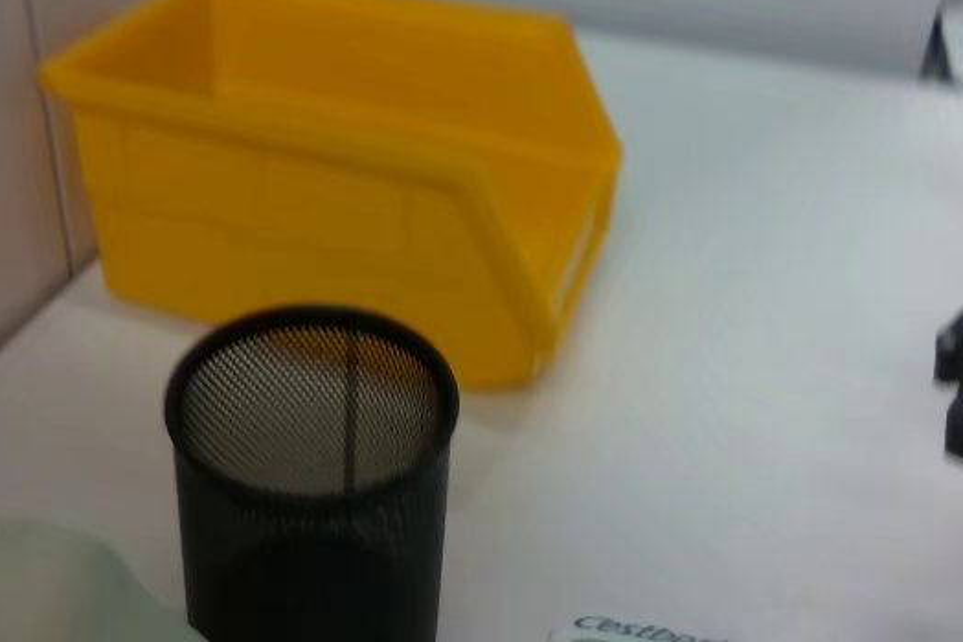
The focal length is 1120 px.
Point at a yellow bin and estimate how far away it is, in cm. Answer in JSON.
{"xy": [340, 166], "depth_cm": 42.0}
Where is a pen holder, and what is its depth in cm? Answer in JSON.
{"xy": [311, 466], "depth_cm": 36.8}
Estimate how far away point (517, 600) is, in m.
0.38
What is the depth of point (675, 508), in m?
0.42
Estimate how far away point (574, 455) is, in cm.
44.2
